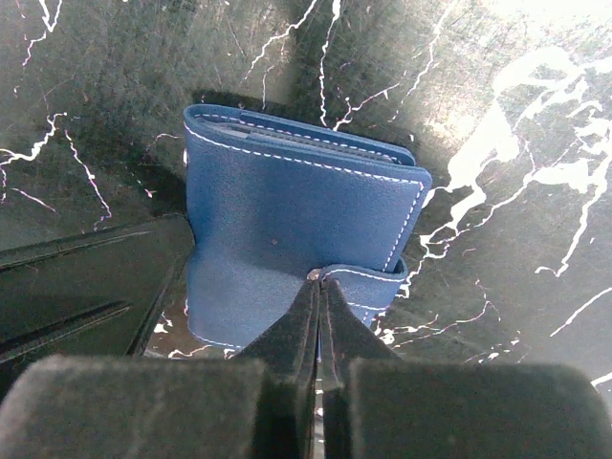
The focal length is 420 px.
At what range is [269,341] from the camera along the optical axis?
0.088 metres

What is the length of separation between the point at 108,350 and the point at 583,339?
195mm

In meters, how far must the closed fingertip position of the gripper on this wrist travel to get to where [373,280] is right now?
0.025

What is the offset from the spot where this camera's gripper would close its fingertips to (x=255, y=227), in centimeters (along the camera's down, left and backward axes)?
(-2.0, 1.6, 0.9)

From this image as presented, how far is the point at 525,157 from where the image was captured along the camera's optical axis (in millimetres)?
131

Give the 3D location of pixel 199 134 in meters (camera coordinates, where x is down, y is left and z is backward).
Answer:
(-0.028, 0.031, -0.123)

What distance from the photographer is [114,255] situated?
4.94 inches

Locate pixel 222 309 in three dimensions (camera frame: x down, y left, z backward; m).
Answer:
(0.032, 0.033, -0.167)

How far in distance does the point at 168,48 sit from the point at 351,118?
5.8cm

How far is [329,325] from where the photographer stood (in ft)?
0.317

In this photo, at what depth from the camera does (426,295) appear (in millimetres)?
176

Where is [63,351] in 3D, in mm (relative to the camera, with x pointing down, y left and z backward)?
(32, 64, -112)

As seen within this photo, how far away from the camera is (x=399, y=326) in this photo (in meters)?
0.190

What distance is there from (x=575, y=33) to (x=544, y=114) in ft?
0.074

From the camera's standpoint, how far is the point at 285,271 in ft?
0.497

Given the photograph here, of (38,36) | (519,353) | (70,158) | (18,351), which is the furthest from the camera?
(519,353)

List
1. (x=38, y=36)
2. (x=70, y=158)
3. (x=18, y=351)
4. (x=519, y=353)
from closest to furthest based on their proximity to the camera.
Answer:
1. (x=18, y=351)
2. (x=38, y=36)
3. (x=70, y=158)
4. (x=519, y=353)

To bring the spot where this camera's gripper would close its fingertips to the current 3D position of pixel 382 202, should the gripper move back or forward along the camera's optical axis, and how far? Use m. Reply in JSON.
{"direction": "back", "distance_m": 0.018}

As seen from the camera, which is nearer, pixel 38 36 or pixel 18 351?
pixel 18 351

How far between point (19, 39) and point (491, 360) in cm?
22.7

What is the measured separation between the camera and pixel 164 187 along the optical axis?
15.6cm

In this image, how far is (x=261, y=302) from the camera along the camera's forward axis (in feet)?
0.533

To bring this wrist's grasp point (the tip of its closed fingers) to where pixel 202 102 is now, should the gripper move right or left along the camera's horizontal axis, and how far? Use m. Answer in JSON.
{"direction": "left", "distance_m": 0.032}

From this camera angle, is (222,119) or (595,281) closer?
(222,119)

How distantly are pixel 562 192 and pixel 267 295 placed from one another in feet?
0.367

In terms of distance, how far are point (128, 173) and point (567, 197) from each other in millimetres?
156
